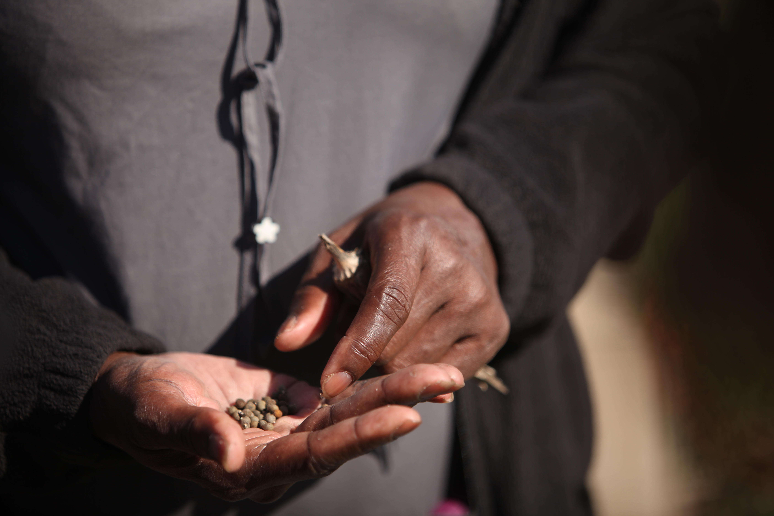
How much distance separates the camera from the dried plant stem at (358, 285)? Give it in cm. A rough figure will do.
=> 24 cm from the camera.
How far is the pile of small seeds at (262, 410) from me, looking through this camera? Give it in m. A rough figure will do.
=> Somewhere near 0.24 m.
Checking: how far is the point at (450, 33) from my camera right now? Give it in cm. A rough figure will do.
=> 33 cm or so.
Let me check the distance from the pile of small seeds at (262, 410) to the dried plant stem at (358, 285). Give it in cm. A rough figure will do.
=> Around 7 cm.
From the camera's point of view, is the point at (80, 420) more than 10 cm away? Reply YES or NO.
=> YES.
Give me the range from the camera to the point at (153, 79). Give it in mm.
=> It's roughly 273 mm from the lens.
